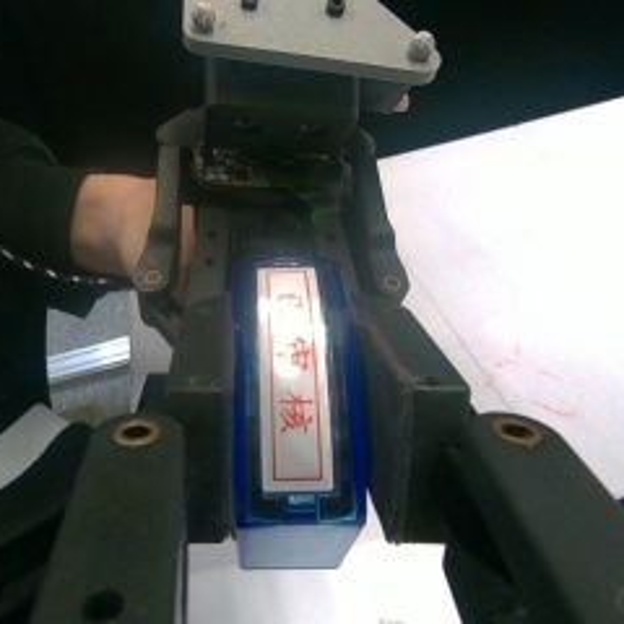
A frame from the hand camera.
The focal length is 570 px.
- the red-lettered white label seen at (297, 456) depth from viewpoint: 8 cm
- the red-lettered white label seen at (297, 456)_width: 1 cm
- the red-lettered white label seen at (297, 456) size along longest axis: 4 cm
